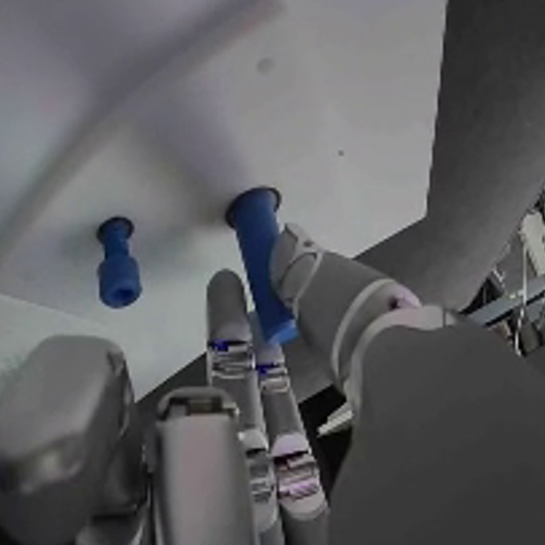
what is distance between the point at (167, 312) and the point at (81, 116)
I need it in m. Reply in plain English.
I get 0.108 meters.
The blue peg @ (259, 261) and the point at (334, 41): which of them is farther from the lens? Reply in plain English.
The blue peg @ (259, 261) sits farther back.
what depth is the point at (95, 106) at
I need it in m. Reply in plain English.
I'd say 0.090 meters.
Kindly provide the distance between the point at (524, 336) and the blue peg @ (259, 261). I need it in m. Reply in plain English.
Around 1.487 meters, point to point.
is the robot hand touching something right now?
yes, its fingers are on one of the objects.
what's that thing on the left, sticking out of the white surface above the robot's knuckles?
a short blue peg
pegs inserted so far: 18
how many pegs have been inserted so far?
18 pegs
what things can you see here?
a grey robot hand, two blue pegs, a pale panel with holes
